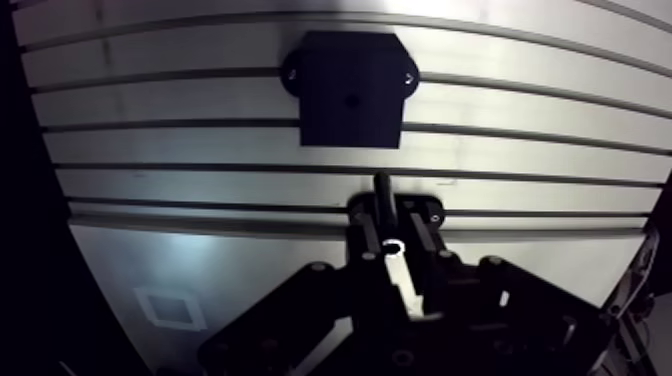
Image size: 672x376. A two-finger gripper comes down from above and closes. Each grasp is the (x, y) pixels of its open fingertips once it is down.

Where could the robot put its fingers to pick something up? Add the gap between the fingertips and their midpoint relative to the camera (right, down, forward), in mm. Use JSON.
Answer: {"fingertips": [[292, 85], [408, 89]], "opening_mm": 90, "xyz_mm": [22, -81, 287]}

